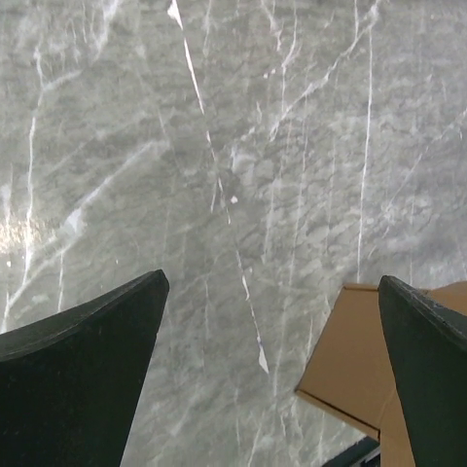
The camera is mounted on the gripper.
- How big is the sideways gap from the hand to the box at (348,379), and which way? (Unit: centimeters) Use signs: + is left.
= -5.6
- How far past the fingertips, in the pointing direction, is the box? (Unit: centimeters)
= 2.5
